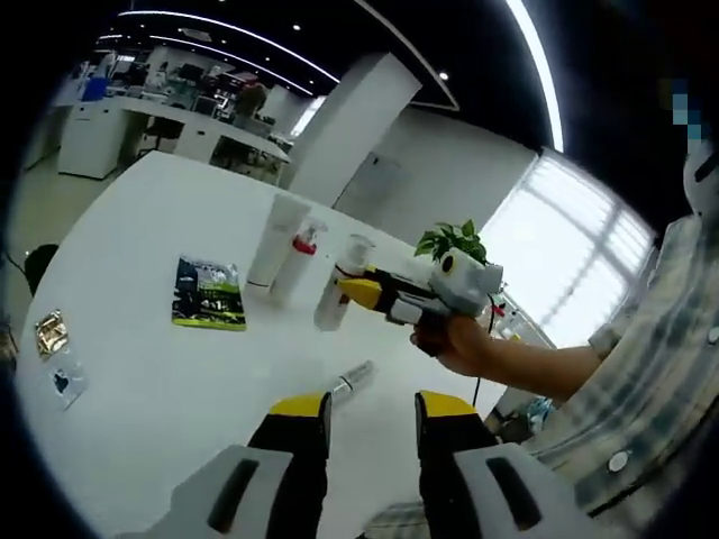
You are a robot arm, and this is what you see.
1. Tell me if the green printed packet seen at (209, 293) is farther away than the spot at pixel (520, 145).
No.
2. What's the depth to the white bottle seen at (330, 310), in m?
0.276 metres.
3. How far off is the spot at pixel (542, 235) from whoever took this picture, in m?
1.985 metres.
